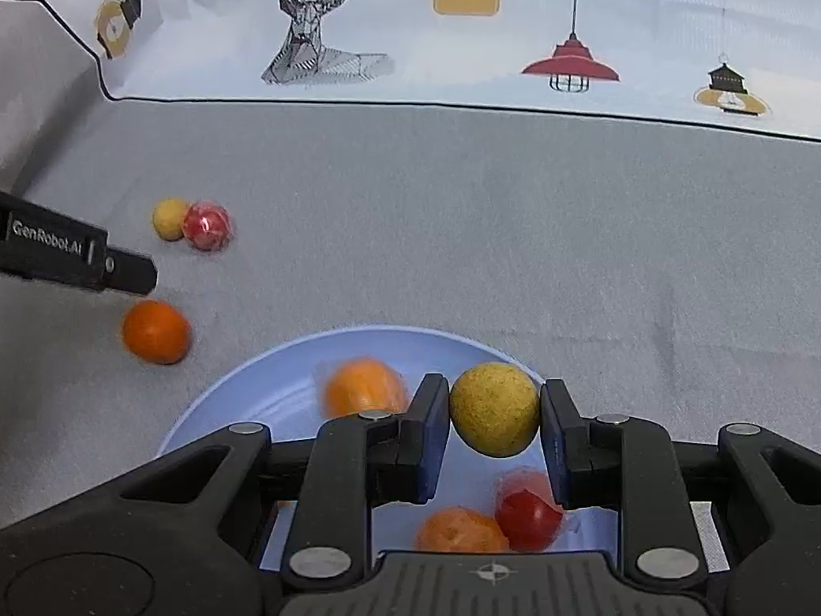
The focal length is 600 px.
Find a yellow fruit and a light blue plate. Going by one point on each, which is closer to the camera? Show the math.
Yellow fruit: at (495, 407), depth ≈ 13.1 cm
Light blue plate: at (217, 407), depth ≈ 24.4 cm
Comparison: 13.1 < 24.4
Closer to the camera: yellow fruit
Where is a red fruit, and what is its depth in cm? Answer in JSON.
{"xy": [529, 518], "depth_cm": 20.6}
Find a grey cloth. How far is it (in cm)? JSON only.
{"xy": [738, 277], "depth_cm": 31.9}
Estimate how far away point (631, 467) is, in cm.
8.2
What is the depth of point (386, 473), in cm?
9.4
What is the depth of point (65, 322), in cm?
29.8
